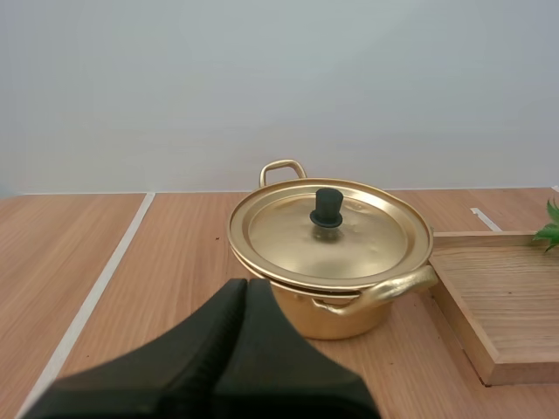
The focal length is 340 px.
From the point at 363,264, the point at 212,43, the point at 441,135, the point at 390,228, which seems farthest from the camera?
the point at 441,135

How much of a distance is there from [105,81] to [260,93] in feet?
0.614

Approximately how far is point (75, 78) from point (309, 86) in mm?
281

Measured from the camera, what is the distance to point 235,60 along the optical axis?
0.403 meters

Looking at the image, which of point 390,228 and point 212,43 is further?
point 212,43

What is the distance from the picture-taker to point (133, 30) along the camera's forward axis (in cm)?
37.9

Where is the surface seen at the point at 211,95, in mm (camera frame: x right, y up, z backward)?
(-92, 141, -422)

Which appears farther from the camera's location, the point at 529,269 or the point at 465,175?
the point at 465,175

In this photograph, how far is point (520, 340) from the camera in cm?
26.4

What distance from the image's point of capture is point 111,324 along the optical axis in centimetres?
28.2

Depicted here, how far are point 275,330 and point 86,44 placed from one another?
43.4 centimetres

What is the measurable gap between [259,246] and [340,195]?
0.252ft

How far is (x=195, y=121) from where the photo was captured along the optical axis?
437mm

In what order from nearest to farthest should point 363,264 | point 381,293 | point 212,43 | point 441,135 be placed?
1. point 381,293
2. point 363,264
3. point 212,43
4. point 441,135

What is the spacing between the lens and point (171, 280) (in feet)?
1.081

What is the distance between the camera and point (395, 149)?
18.72 inches

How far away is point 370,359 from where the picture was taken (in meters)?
0.258

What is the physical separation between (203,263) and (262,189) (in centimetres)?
9.9

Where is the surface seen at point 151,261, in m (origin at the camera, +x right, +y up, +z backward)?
(-0.140, -0.055, -0.354)

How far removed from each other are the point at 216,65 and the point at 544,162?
1.610 feet

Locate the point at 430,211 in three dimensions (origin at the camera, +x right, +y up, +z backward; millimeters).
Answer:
(194, -4, -455)

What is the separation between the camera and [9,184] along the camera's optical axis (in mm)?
462

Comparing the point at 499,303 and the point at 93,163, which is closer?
the point at 499,303
